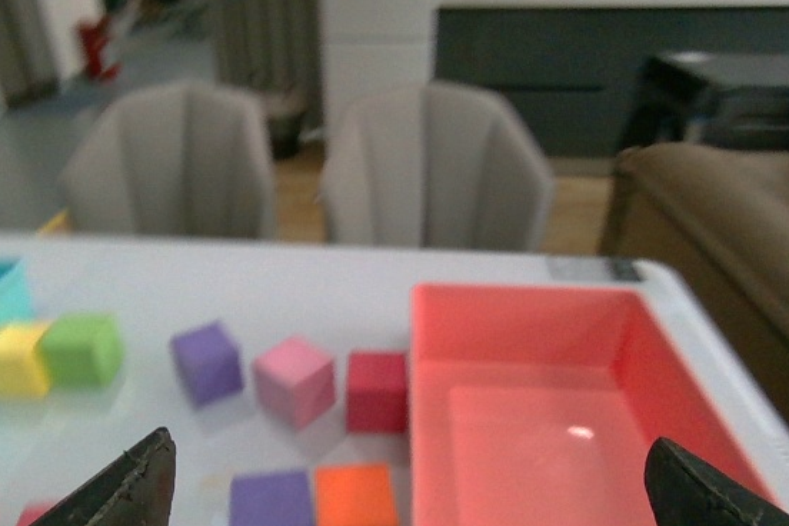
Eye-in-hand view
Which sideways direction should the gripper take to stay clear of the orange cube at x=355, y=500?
right
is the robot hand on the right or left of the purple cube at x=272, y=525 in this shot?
right
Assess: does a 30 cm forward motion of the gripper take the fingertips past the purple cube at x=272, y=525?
yes
